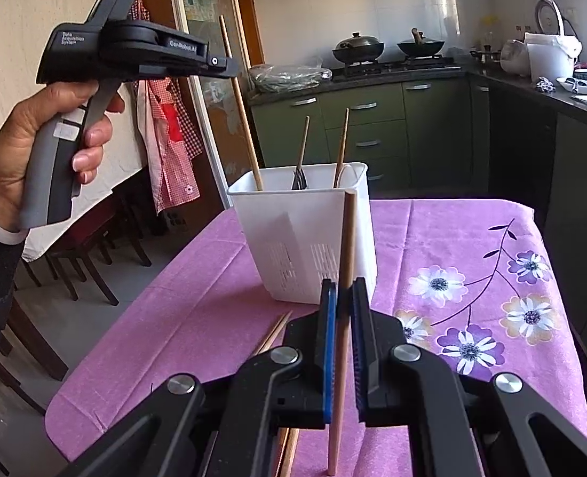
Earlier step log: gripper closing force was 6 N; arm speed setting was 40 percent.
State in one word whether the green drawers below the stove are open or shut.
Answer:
Shut
Are the camera and point x=502, y=348 less than 60 centimeters apart? (Y/N)
Answer:
Y.
What's the depth to point x=92, y=128? Tell me briefly.
Answer:
Approximately 19.2 centimeters.
how far behind the white utensil basket at x=306, y=245, depth-wise, is the table at x=213, y=287? Answer in a sentence.
Answer:
Depth difference is 13.6 centimeters.
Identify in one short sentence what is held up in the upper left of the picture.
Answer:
It is a black and grey handheld gripper device held by a person's hand.
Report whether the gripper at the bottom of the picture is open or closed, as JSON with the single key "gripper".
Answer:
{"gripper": "closed"}
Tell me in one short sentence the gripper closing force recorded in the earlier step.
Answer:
The recorded gripper closing force was 6 N.
Give the depth of point x=370, y=23 relative to the camera. Tell me briefly.
Answer:
Maybe 184.6 centimeters.
